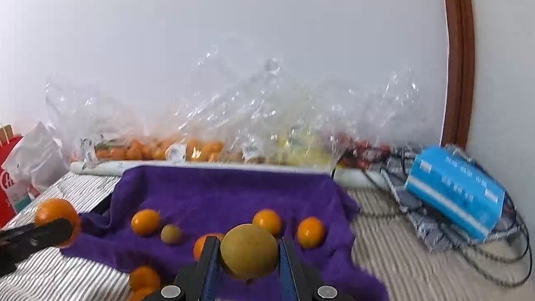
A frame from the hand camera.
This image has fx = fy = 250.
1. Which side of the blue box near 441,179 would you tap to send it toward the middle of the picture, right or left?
Right
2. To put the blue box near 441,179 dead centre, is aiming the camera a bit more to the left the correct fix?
No
